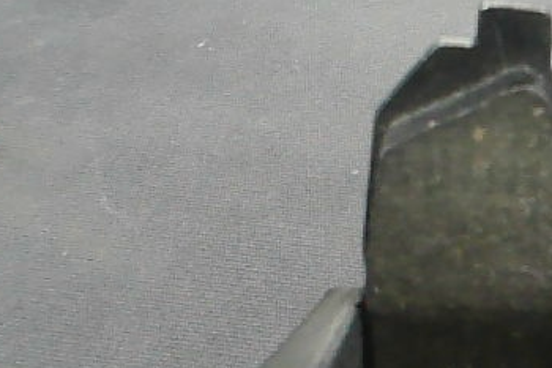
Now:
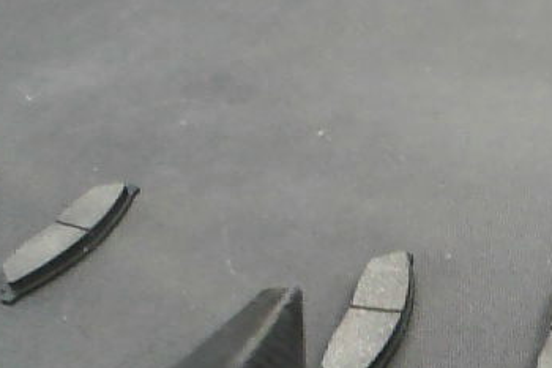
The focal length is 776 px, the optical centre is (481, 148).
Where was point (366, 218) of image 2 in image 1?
[260, 137]
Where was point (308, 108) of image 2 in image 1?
[185, 17]
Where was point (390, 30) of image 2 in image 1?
out of view
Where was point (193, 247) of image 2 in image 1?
[60, 184]
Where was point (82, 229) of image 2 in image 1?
out of view
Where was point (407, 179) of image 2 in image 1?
[304, 90]
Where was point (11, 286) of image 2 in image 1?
out of view
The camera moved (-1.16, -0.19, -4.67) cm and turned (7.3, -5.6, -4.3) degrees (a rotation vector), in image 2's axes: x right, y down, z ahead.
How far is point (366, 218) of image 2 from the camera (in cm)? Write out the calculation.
Same point in image 1: (260, 137)
Lens distortion: small
Corrected for the turn = (260, 137) rotated by (-7.3, 5.6, 4.3) degrees = (337, 222)
Disparity in x = 337 - 366 = -29 px
Pixels from centre = 337 - 481 = -144 px
Depth = (focal length · move right - pixels from centre · move ahead) / disparity = (776 · (-1.16) - (-144) · (-4.67)) / (-29) = (-900.16 - 672.48) / (-29) = -1572.64 / (-29) = 54.2 cm
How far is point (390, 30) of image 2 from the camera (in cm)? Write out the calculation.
Same point in image 1: out of view, so can't triangulate
Depth by eye ≈ 75.9 cm
